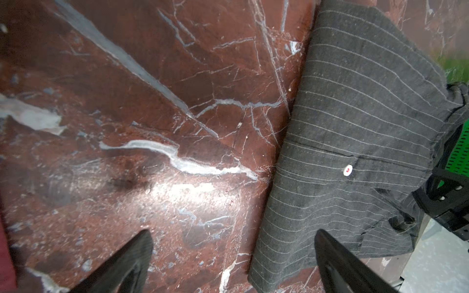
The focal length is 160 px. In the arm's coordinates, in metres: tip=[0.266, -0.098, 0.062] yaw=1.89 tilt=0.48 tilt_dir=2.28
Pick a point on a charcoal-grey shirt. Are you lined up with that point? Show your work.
Charcoal-grey shirt: pixel (355, 114)
Spot straight below the gripper: (203, 191)
Error right in the picture ≈ 0.130 m
Error up in the picture ≈ 0.059 m
Picture right, in the arm's axes = (cos(yaw), sin(yaw)) = (cos(1.89), sin(1.89)) = (-0.314, 0.949)
Picture up, in the arm's axes = (-sin(yaw), cos(yaw)) = (-0.949, -0.314)
Move = error right × picture right + error up × picture up = 0.130 × (-0.314, 0.949) + 0.059 × (-0.949, -0.314) = (-0.097, 0.105) m
Goal = tip + move = (0.266, -0.098) + (-0.097, 0.105) = (0.169, 0.007) m
Distance to move = √((-0.097)² + 0.105²) = 0.143 m
Lined up (within 0.02 m)? 0.143 ≥ 0.02, so no
